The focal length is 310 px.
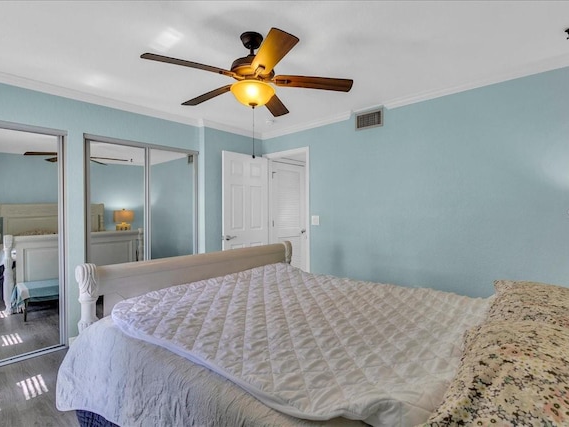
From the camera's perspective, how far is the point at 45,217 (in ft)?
9.76

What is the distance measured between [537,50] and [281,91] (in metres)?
2.08

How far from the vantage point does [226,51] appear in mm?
2251

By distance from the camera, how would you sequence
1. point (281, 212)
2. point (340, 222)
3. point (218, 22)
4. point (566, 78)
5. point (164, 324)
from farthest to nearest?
point (281, 212) > point (340, 222) > point (566, 78) > point (218, 22) > point (164, 324)

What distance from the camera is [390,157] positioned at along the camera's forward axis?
10.8 ft

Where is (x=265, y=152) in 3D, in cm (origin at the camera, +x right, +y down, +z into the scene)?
(-28, -92, 465)

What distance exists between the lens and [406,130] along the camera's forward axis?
3164mm

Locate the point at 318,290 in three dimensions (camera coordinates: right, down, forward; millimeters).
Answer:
(237, 532, 2117)

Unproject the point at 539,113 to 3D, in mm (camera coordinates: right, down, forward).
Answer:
(2057, -807, 2388)

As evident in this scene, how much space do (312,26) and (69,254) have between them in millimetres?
2927

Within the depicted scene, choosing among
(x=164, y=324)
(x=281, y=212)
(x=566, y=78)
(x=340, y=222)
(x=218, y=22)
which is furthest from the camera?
(x=281, y=212)

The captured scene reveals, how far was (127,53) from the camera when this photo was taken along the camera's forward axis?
7.62ft

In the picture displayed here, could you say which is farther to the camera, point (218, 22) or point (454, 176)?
point (454, 176)

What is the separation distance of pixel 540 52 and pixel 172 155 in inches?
146

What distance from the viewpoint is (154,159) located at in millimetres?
3695

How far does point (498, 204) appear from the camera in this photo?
2.58 metres

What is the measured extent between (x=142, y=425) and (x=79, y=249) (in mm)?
2367

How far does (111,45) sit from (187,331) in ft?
6.70

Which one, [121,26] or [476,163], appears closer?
[121,26]

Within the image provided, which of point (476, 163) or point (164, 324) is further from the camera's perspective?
point (476, 163)

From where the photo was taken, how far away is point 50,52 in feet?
7.66

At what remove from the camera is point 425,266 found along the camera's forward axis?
3016 millimetres

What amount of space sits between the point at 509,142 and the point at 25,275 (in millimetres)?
4505
